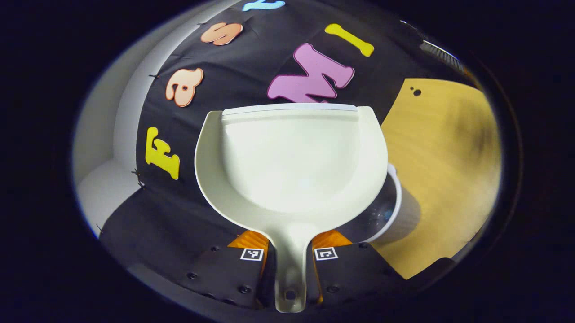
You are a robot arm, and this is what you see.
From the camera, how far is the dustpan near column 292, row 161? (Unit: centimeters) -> 13.7 cm.
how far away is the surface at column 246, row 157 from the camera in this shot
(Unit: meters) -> 0.140 m.
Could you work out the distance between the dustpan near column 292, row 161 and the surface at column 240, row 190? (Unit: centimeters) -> 6.1 cm.
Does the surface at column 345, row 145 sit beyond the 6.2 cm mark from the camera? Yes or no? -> Yes.
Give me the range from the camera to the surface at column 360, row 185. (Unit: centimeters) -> 11.8 cm.
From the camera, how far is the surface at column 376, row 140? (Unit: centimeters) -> 11.7 cm.
